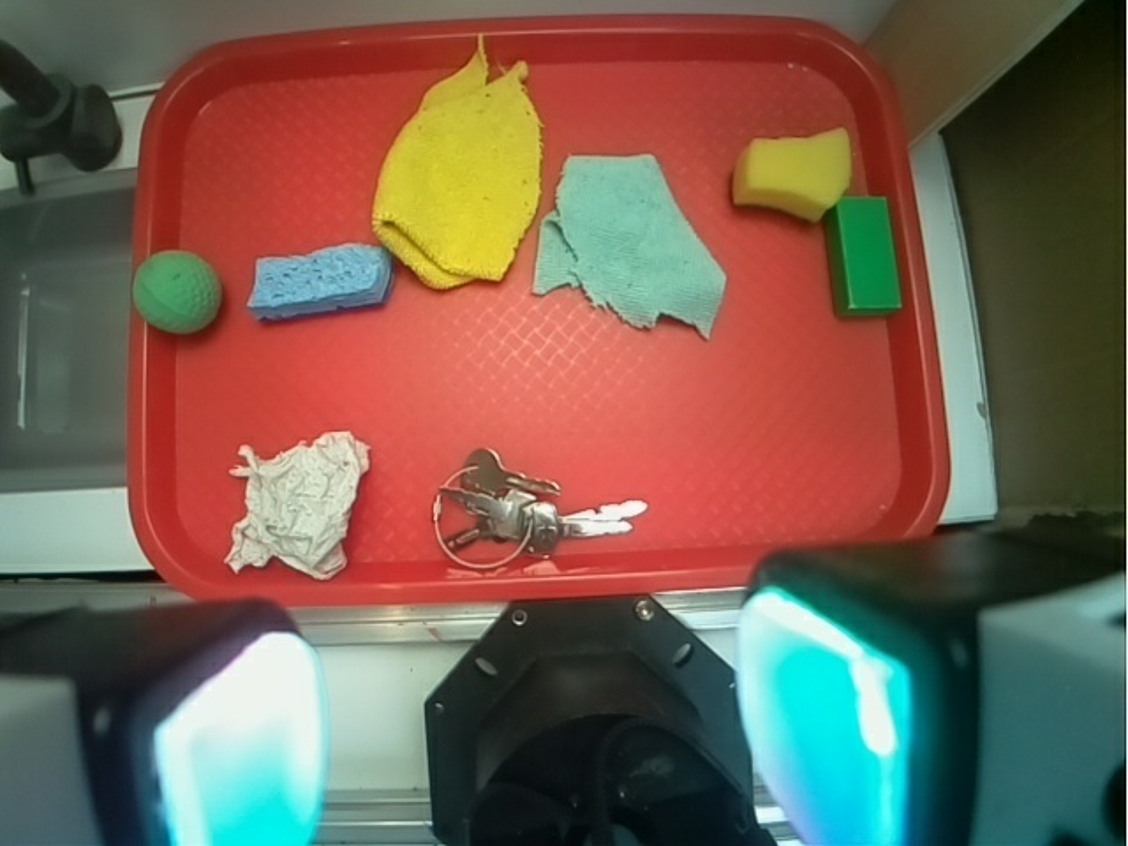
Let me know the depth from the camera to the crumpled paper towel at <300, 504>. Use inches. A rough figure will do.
10
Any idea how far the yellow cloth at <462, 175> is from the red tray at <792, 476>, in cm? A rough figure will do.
22
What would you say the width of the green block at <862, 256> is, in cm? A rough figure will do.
3
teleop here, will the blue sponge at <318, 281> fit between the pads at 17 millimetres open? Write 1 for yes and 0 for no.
0
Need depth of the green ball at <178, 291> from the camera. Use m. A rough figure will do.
0.26
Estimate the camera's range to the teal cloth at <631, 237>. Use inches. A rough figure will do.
11
